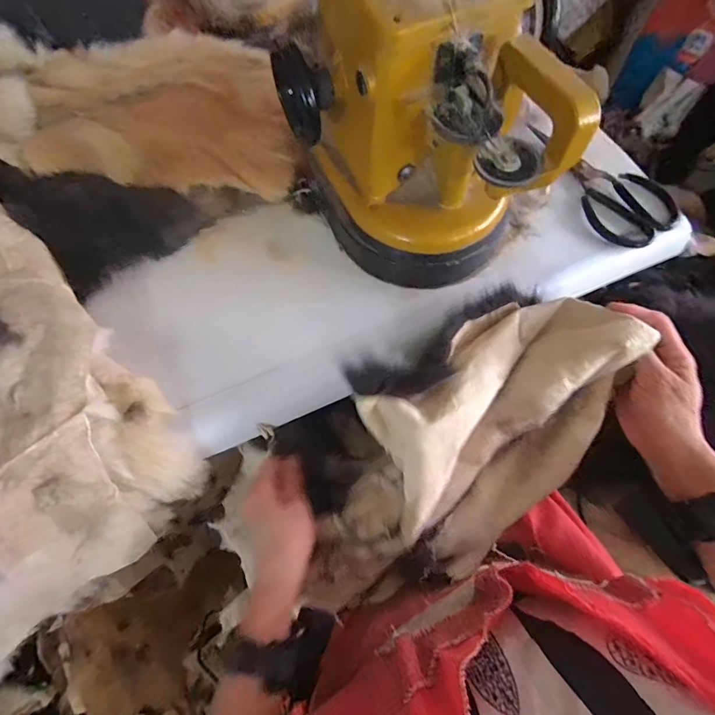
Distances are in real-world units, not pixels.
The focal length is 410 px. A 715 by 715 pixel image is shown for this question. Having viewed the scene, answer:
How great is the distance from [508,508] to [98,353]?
466 mm

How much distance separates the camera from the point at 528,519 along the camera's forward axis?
18.56 inches

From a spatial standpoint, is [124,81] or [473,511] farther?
[124,81]

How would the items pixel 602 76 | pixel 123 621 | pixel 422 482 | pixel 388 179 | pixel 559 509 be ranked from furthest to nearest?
pixel 602 76 → pixel 123 621 → pixel 559 509 → pixel 388 179 → pixel 422 482

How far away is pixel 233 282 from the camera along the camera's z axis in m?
0.48

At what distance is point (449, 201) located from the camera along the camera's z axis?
0.42 metres

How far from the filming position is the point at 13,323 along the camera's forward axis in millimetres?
416

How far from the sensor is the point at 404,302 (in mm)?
483

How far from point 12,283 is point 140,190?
0.557ft

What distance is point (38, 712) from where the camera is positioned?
854 millimetres

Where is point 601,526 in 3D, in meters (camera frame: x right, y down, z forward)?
(0.321, 0.223, 0.535)

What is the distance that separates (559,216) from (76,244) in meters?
0.58

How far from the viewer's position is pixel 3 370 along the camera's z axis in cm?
41.1

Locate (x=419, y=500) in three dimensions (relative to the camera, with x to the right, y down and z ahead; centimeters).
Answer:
(5.6, 12.9, 36.6)

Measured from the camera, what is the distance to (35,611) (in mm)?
381

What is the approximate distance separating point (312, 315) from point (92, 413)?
9.75 inches

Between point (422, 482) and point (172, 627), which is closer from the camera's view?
point (422, 482)

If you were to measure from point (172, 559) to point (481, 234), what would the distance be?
93.3 centimetres

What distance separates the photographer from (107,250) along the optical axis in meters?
0.48

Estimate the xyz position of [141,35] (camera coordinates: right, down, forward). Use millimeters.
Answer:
(-272, -405, 510)

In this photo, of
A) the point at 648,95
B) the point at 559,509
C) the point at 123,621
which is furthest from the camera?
the point at 648,95

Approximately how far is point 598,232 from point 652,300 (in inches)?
4.39
